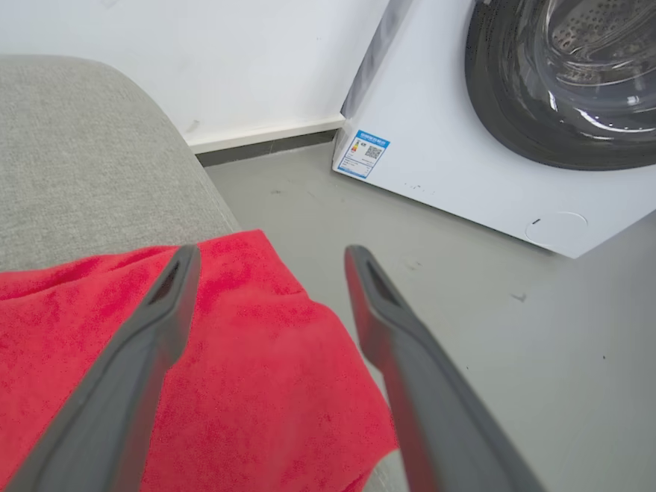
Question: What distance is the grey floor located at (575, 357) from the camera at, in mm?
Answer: Maybe 914 millimetres.

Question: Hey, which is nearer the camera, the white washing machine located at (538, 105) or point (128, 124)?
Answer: That's point (128, 124).

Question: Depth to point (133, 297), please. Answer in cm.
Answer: Around 15.9 centimetres.

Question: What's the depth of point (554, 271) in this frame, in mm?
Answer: Maybe 1107 millimetres.

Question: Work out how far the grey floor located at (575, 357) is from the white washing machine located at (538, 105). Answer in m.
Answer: 0.574 metres or so.

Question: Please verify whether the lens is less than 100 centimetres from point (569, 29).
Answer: yes

